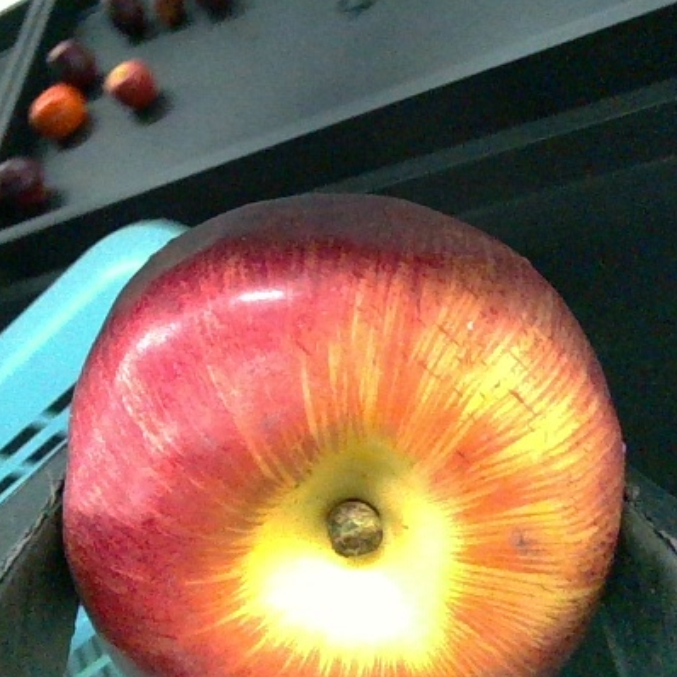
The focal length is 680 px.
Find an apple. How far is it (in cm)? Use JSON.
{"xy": [347, 443], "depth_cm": 6.9}
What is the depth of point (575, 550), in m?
0.07
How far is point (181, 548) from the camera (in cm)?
7.0
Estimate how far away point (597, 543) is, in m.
0.07
